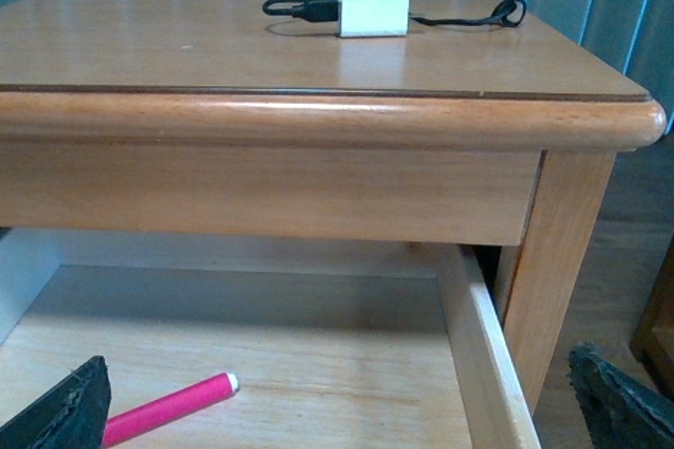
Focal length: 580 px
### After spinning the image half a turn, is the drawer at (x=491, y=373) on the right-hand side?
no

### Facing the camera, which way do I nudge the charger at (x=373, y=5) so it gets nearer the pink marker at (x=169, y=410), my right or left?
right

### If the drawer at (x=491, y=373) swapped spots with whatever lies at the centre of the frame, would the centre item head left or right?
right

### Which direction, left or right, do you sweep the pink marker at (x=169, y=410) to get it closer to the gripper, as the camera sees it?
right

